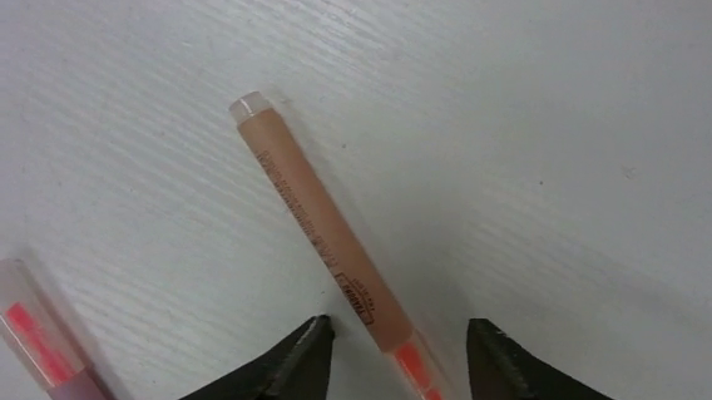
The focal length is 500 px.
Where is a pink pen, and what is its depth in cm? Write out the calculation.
Pixel: (29, 329)
Edge pixels: (26, 366), (67, 339)
Span in the image = √((67 - 26)² + (366 - 339)²) = 49 px
Real span ≈ 1.4 cm
Distance = focal length × real span / span in the image = 500 × 1.4 / 49 = 14.3 cm
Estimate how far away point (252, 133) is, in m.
0.131
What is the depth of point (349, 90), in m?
0.135
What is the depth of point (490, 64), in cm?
13.5
